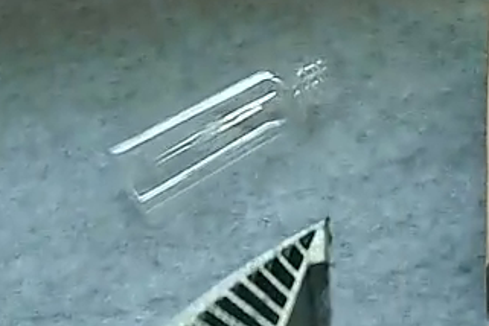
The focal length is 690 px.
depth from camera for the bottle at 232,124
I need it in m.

I'd estimate 0.353 meters.

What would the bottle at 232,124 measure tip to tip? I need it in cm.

around 11.3 centimeters

